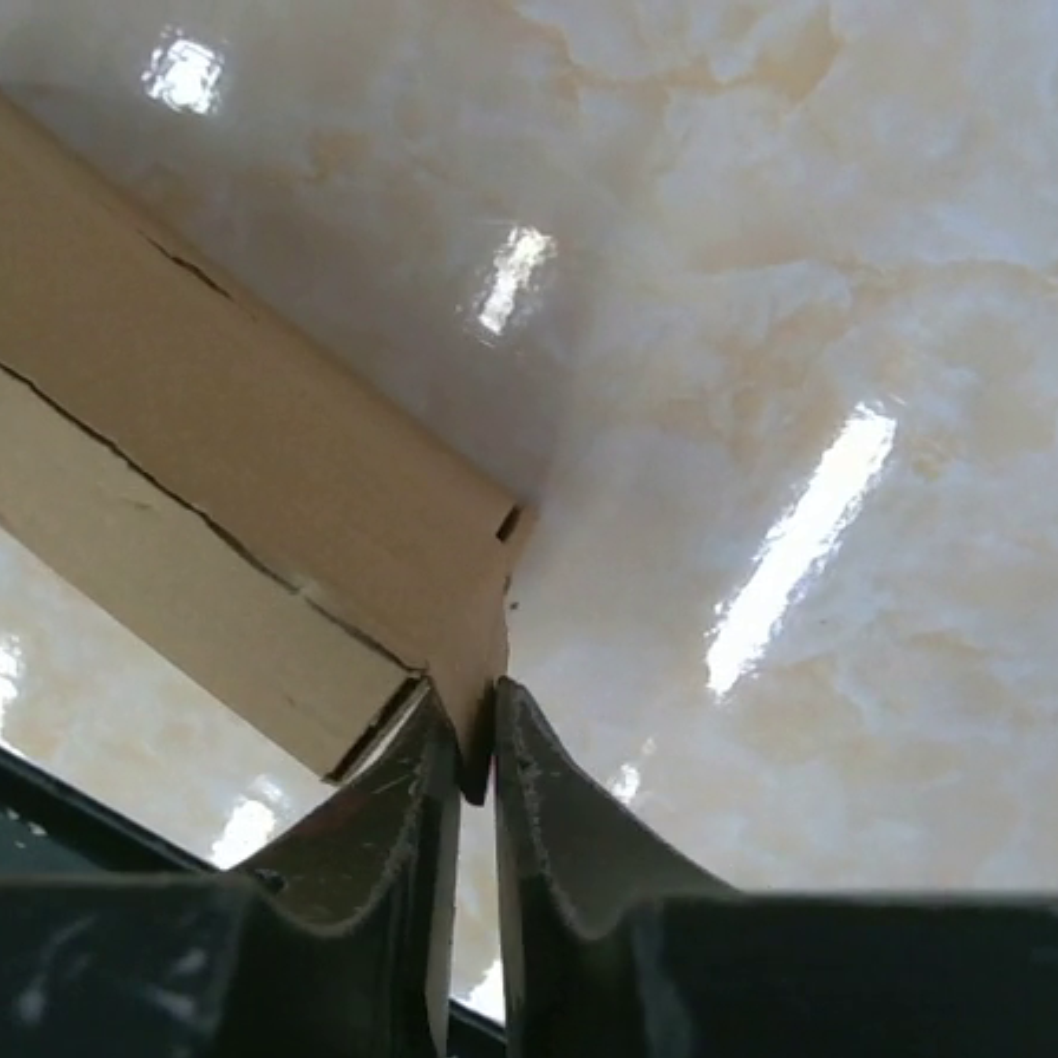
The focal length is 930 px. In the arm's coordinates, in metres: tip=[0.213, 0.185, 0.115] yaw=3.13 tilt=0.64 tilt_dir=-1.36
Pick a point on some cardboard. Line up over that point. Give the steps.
Cardboard: pixel (305, 553)
Going straight down, the gripper lands at: (546, 555)
Error right in the picture: about -0.033 m
Error up in the picture: about 0.020 m
Picture right, in the arm's axes = (cos(yaw), sin(yaw)) = (cos(3.13), sin(3.13)) = (-1.000, 0.012)
Picture up, in the arm's axes = (-sin(yaw), cos(yaw)) = (-0.012, -1.000)
Move = error right * picture right + error up * picture up = -0.033 * (-1.000, 0.012) + 0.020 * (-0.012, -1.000) = (0.033, -0.020) m
New position = tip + move = (0.213, 0.185) + (0.033, -0.020) = (0.246, 0.165) m
Length of the move = sqrt(0.033^2 + (-0.020)^2) = 0.039 m
Lined up before moving (within 0.02 m)? 0.039 >= 0.02, so no
